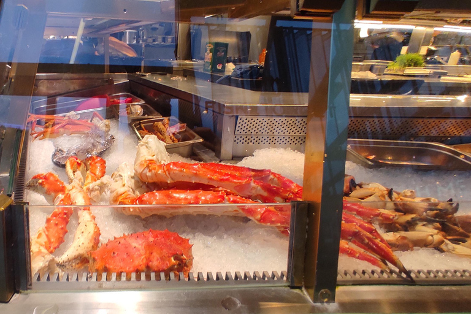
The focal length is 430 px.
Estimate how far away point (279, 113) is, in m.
1.326
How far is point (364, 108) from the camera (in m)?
1.390
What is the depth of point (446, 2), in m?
0.638
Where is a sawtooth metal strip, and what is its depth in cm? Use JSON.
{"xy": [153, 280], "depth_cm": 69.9}
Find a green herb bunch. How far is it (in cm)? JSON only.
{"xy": [406, 61], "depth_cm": 266.1}
